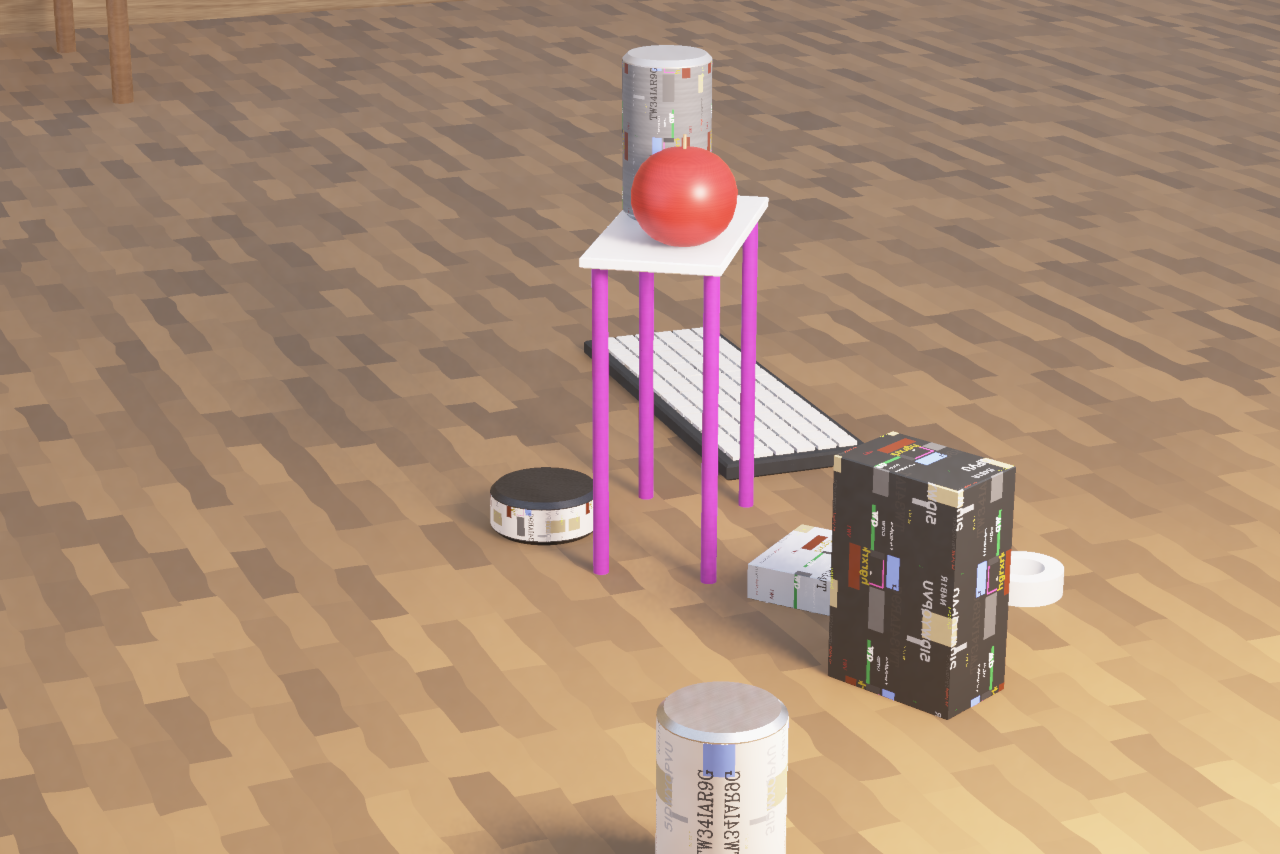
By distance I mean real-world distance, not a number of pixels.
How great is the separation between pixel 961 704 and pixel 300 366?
0.895 m

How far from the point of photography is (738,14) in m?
4.033

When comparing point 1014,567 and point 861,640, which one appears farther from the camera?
point 1014,567

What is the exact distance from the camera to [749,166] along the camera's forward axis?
121.05 inches

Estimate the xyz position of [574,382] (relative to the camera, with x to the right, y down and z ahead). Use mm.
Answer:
(-59, -40, 2298)

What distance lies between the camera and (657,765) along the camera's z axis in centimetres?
142.0

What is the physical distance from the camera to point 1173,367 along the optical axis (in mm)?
2341

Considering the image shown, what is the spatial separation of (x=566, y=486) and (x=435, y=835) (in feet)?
1.621

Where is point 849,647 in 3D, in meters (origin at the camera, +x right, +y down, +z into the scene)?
(0.140, 0.147, 1.690)

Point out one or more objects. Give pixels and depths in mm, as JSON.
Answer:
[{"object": "can", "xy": [542, 506], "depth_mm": 1917}, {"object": "box", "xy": [920, 573], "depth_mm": 1632}]

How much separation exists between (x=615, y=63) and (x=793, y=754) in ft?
7.193

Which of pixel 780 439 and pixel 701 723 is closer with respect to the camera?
pixel 701 723

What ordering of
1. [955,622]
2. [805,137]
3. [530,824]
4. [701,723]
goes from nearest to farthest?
[701,723], [530,824], [955,622], [805,137]

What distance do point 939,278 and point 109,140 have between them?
116.0 cm

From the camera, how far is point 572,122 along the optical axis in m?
3.301

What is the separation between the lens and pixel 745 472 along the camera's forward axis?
199.6 centimetres

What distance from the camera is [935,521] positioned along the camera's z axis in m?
1.612

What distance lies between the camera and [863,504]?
165.0 centimetres
